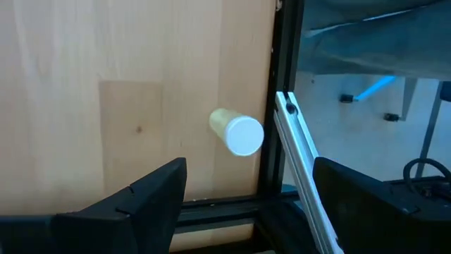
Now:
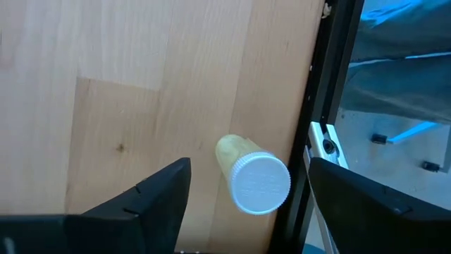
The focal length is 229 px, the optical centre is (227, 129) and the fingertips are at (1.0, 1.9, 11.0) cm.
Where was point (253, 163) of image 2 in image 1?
[237, 124]
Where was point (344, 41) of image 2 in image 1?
[294, 27]
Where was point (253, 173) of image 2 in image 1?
[239, 130]
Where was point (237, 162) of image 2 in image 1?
[227, 126]
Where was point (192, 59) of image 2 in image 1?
[182, 55]
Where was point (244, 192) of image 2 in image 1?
[235, 143]
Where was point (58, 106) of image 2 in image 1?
[87, 105]
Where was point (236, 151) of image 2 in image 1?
[224, 119]
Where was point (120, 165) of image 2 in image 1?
[141, 143]
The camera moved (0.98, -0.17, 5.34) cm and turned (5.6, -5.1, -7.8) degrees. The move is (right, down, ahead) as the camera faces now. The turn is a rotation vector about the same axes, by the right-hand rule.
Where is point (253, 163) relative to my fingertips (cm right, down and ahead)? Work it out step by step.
Same point in image 1: (237, 124)
Lens distortion: small, but there's too little parallax to triangulate reliably
Depth by eye ≈ 9.5 cm
Right of the camera = (x − centre x) × depth / focal length = (253 − 227) × 9.5 / 229 = 1.1 cm
Down from the camera = (y − centre y) × depth / focal length = (163 − 129) × 9.5 / 229 = 1.4 cm
Offset = (right, down, depth) − fingertips = (1.1, 1.4, 9.5) − (1.0, 1.9, 11.0) = (0.1, -0.5, -1.5) cm
Between the fingers? yes
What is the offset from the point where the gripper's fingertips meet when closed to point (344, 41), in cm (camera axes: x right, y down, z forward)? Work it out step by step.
Same point in image 1: (294, 27)
Lens distortion: small
Corrected for the turn = (294, 27) rotated by (-5.6, 5.1, 7.8) degrees = (326, 61)
Shift in y = 61 − 41 = 20 px
Pixels from centre = 61 − 129 = -68 px
Depth = (focal length × move down − pixels from centre × move ahead) / shift = (229 × (-0.17) − (-68) × 5.34) / 20 = (-38.93 − (-363.12)) / 20 = 324.19 / 20 = 16.2 cm
Right of the camera = (x − centre x) × depth / focal length = (344 − 227) × 16.2 / 229 = 8.3 cm
Down from the camera = (y − centre y) × depth / focal length = (41 − 129) × 16.2 / 229 = -6.2 cm
Offset = (right, down, depth) − fingertips = (8.3, -6.2, 16.2) − (1.0, 1.9, 11.0) = (7.3, -8.1, 5.2) cm
Between the fingers? no
